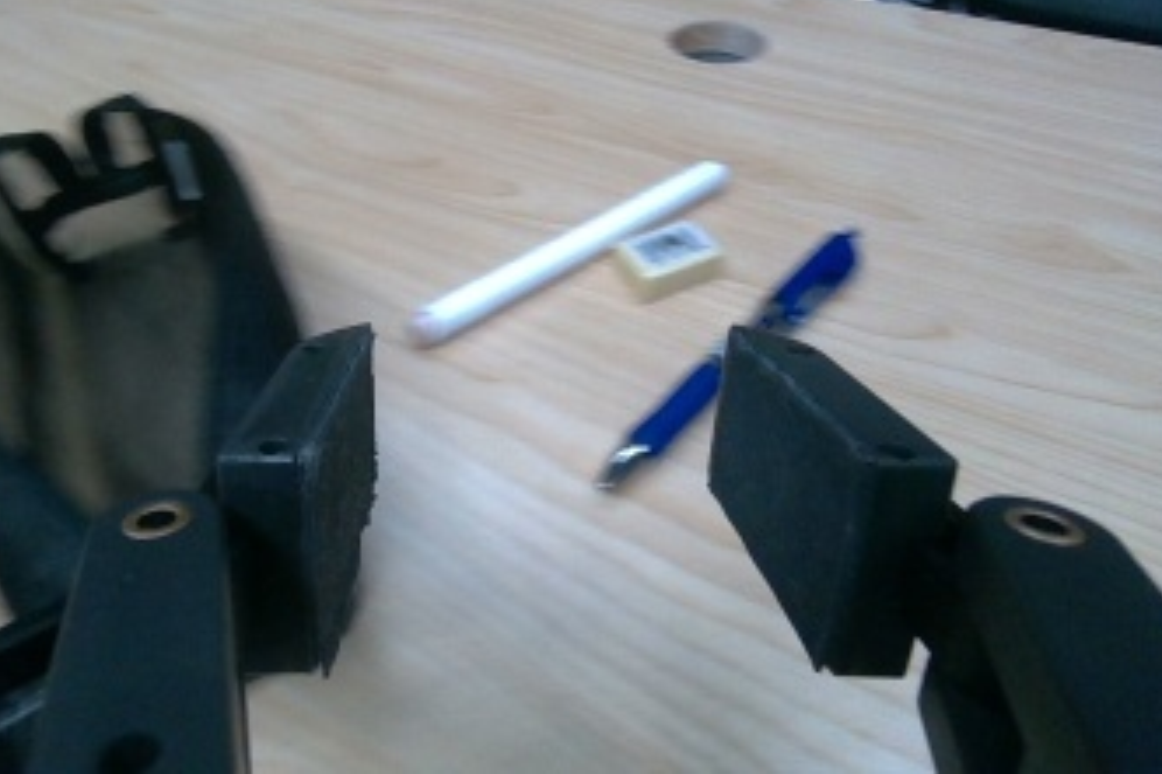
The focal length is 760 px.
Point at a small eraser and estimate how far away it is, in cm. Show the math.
Location: (670, 257)
Edges: (625, 275), (717, 241)
Size in pixels = sqrt((717 - 625)**2 + (275 - 241)**2) = 98 px
Physical size ~ 3.6 cm
Distance from the camera = focal length * physical size / size in pixels = 760 * 3.6 / 98 = 27.9 cm
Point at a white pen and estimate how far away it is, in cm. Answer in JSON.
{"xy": [540, 264], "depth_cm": 27.3}
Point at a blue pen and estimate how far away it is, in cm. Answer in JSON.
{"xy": [820, 274], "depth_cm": 26.2}
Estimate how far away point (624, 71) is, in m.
0.385
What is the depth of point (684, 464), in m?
0.224
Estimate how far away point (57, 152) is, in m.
0.270
